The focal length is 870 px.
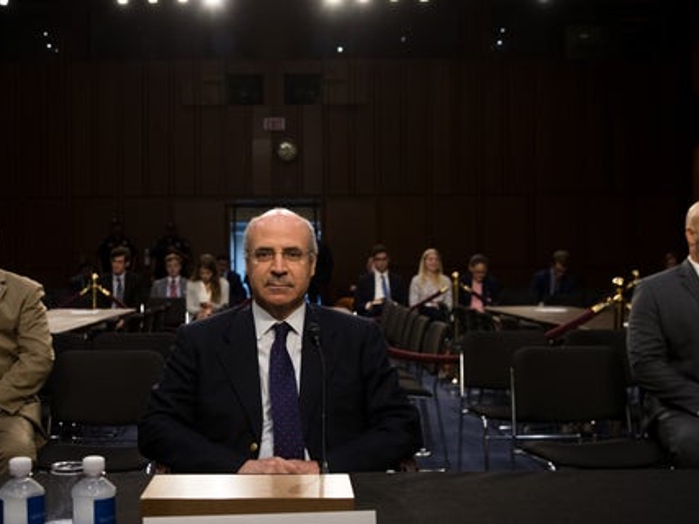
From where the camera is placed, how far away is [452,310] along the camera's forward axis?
890cm

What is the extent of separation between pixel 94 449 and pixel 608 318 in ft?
18.4

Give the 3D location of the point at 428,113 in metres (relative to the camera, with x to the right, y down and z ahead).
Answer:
(1.37, -2.59, 15.23)

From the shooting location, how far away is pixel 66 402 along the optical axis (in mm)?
3786

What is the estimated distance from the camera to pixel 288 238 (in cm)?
244

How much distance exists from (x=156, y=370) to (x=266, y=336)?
4.86ft

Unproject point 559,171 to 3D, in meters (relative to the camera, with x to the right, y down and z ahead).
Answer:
(3.64, -1.58, 15.28)

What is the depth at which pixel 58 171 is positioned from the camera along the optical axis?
14.9 meters

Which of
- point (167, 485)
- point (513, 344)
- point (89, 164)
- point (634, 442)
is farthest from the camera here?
point (89, 164)

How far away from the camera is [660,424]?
3.65 metres

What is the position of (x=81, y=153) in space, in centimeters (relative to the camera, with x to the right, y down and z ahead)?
(-468, -190, 1494)

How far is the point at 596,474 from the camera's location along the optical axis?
6.72 ft

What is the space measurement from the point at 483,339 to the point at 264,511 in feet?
12.7

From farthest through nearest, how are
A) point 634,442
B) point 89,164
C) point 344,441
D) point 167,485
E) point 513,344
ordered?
point 89,164 > point 513,344 > point 634,442 > point 344,441 > point 167,485

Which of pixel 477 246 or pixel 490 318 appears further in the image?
pixel 477 246

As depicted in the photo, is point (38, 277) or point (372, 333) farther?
point (38, 277)

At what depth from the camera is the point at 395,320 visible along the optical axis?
8.00 m

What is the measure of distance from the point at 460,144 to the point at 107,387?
12130mm

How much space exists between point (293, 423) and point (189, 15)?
46.0 ft

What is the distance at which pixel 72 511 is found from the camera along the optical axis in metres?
1.50

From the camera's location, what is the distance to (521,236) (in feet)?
50.1

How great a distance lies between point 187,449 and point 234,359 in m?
0.28

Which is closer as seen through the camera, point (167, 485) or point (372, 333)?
point (167, 485)
